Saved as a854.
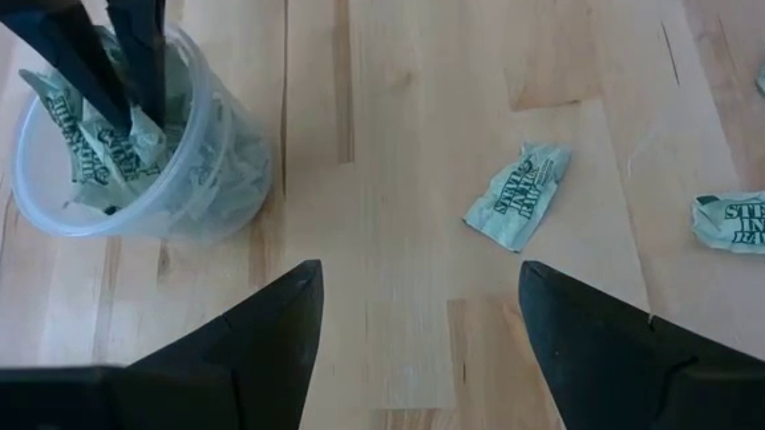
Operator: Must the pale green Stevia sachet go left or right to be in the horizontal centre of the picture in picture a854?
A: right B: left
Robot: B: left
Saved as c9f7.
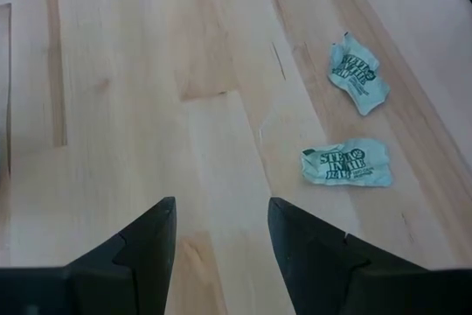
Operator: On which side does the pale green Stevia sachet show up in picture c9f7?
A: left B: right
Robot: B: right
